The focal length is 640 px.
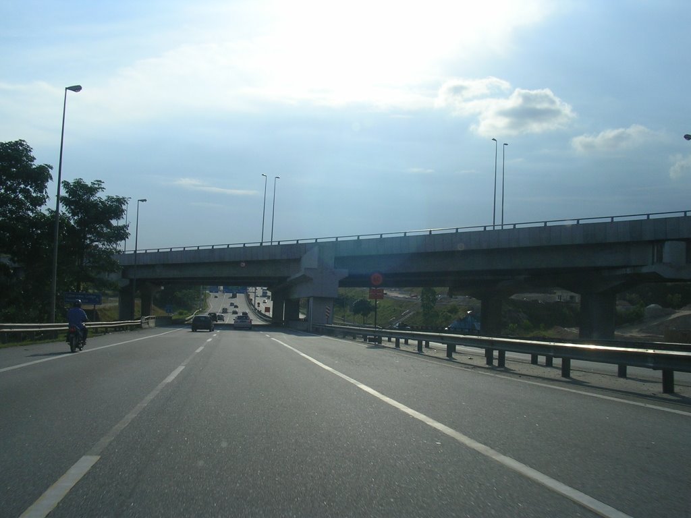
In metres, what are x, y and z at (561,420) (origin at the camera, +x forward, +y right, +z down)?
(9.30, 3.13, 2.34)

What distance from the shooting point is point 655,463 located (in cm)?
675

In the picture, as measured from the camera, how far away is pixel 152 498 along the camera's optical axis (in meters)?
5.32

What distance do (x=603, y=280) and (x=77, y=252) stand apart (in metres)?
39.6

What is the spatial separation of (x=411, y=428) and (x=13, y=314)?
36.8 m

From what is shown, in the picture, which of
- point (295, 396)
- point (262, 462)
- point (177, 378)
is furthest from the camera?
point (177, 378)

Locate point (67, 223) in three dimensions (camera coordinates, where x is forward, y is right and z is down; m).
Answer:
(47.62, -20.60, -2.63)

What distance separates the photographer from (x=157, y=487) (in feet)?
18.4

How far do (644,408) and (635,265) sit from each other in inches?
1312

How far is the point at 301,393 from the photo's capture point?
11984 mm

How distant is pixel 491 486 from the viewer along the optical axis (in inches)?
228

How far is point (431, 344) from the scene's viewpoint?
125 feet

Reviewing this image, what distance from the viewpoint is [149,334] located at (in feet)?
140

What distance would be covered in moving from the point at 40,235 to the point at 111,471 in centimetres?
4050

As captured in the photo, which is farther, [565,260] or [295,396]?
[565,260]

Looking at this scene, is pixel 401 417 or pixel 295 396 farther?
pixel 295 396

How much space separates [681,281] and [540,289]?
23137mm

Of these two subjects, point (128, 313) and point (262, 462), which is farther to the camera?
point (128, 313)

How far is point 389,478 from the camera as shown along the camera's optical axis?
604 centimetres

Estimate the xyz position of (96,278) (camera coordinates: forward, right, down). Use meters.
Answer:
(50.69, -19.69, 1.57)

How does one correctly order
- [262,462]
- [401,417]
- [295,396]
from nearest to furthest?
[262,462], [401,417], [295,396]

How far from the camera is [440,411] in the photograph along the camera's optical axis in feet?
32.9

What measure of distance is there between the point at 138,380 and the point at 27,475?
7.69 m
